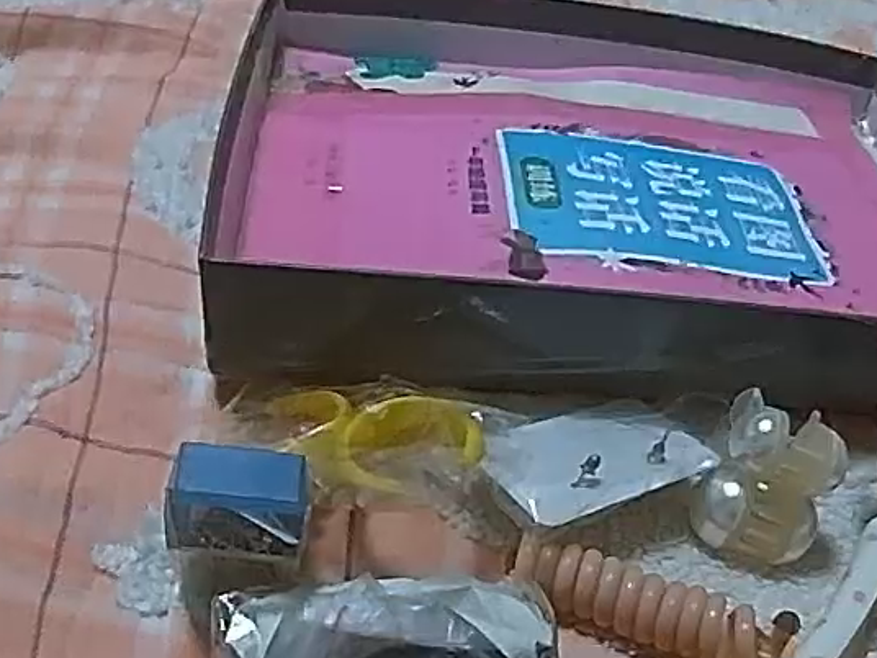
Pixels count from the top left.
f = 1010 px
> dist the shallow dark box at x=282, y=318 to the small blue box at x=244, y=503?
The distance is about 0.071 meters.
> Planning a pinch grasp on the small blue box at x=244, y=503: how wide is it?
I'd estimate 0.032 meters.
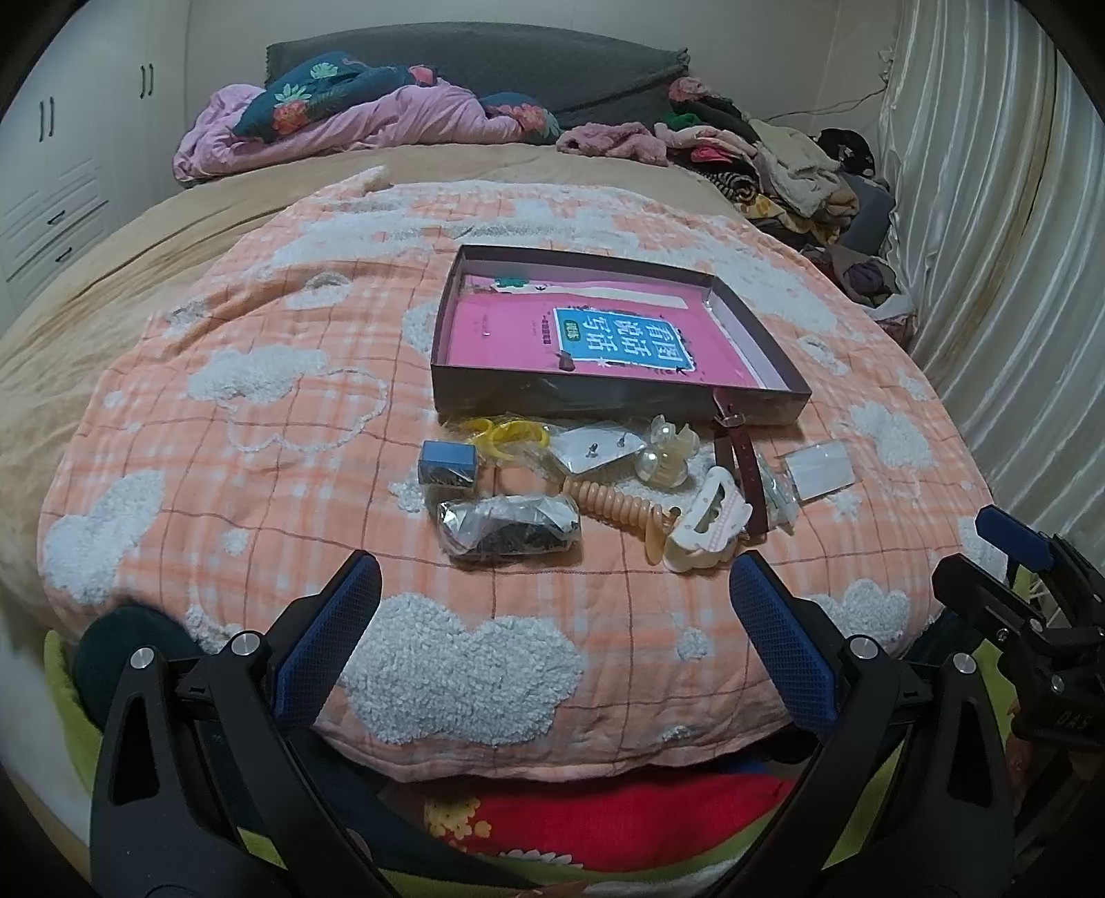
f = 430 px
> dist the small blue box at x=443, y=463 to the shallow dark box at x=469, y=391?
The distance is about 0.071 meters.
